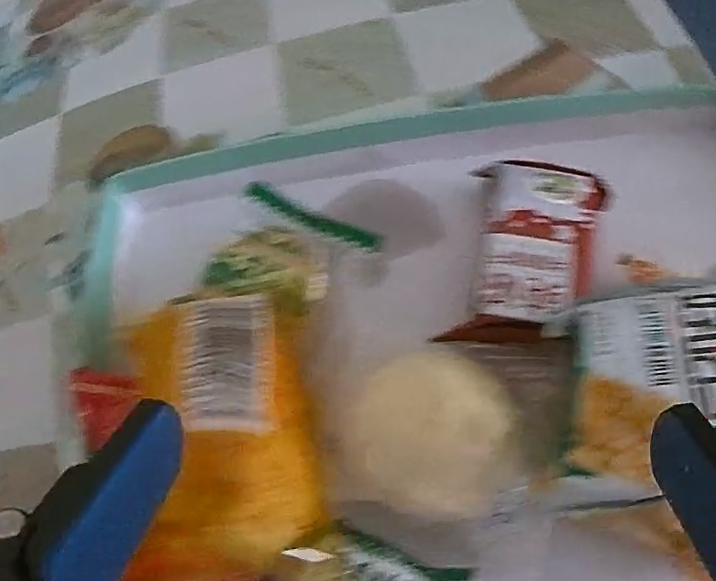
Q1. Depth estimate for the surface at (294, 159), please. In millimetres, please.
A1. Roughly 234 millimetres

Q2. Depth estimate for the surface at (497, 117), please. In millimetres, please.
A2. Roughly 222 millimetres

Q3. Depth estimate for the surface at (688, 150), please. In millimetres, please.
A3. Roughly 225 millimetres

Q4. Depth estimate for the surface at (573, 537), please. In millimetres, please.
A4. Roughly 181 millimetres

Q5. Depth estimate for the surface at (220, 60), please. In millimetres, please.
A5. Roughly 283 millimetres

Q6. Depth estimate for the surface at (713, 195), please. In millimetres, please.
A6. Roughly 216 millimetres

